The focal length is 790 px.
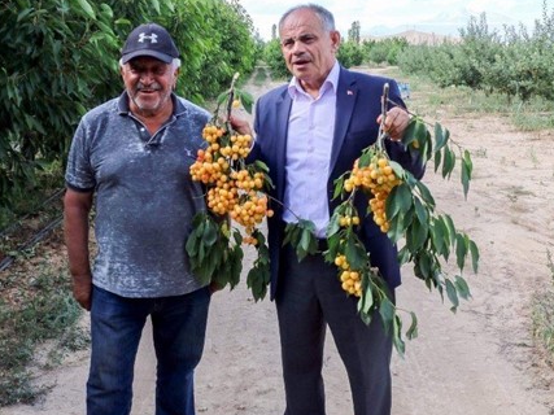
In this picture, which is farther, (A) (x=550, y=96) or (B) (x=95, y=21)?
(A) (x=550, y=96)

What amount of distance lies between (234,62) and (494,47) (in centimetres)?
778

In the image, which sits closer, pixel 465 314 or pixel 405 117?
pixel 405 117

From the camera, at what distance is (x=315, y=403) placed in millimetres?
3218

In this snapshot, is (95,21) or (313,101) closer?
(313,101)

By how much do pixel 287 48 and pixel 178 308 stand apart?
1.08 m

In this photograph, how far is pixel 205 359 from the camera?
471cm

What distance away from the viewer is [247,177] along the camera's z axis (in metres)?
2.65

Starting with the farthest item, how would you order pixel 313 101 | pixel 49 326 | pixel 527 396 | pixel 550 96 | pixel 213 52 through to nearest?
pixel 550 96 → pixel 213 52 → pixel 49 326 → pixel 527 396 → pixel 313 101

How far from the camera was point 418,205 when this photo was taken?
2.43 metres

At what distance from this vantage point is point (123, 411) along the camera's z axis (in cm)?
307

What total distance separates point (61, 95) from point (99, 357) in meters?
2.18

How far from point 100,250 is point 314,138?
924 millimetres

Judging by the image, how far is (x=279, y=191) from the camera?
2865mm

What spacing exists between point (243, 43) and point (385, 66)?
32799 mm

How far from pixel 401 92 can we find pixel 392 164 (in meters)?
0.46

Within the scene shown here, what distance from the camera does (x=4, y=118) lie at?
4.50 m

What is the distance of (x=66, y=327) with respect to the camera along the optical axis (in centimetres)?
508

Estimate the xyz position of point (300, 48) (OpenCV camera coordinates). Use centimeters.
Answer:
(8, -55, 272)

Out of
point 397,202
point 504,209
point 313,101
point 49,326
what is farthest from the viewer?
point 504,209

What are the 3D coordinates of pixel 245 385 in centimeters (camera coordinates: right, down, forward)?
(-17, 96, 429)

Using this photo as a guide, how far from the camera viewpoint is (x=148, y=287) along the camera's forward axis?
2933 millimetres

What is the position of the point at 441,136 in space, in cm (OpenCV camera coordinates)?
(51, -22, 242)
